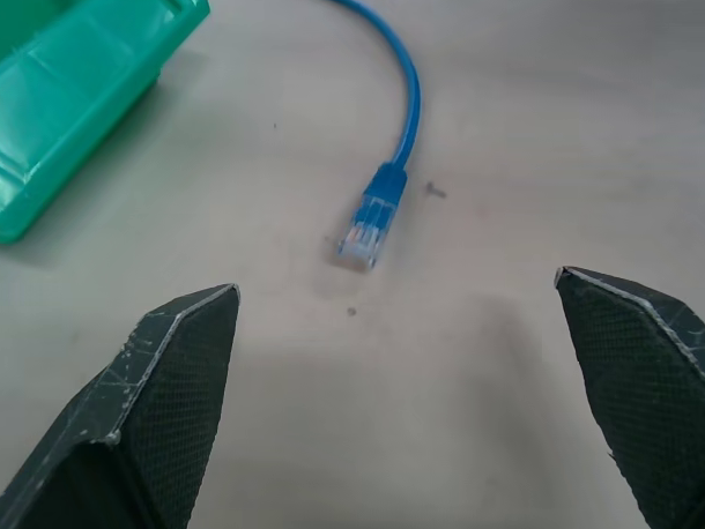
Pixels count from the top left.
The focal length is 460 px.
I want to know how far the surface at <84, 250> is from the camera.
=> 13.0 cm
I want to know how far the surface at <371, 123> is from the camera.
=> 15.9 cm
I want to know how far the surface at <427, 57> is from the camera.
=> 18.1 cm
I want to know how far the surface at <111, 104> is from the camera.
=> 14.7 cm
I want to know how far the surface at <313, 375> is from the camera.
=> 10.5 cm
